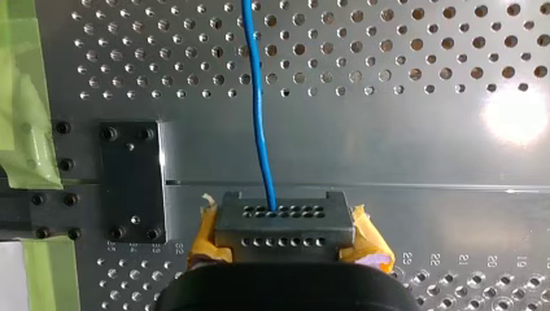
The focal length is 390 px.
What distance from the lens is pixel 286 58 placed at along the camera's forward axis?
0.28 meters

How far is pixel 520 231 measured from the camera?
10.97 inches

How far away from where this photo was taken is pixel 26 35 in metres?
0.30

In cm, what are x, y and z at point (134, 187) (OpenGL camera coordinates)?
(-11.4, -1.7, -31.2)

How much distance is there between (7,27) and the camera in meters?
0.31

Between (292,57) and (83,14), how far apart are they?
0.533 feet

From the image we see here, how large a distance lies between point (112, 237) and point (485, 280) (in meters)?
0.29

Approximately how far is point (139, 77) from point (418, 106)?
0.680ft

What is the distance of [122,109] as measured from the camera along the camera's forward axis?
0.31m

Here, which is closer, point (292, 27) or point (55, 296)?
point (292, 27)

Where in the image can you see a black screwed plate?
[131,182]

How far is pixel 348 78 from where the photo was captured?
27.7cm

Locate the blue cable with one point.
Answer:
(260, 117)

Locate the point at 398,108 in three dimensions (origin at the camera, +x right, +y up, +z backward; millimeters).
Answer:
(86, 41, -276)

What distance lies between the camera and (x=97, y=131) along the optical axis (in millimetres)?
312

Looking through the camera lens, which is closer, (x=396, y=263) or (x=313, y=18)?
(x=313, y=18)

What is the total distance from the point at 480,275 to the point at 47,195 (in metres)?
0.35

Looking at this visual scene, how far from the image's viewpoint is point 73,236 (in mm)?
330

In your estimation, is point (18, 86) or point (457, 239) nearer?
point (457, 239)
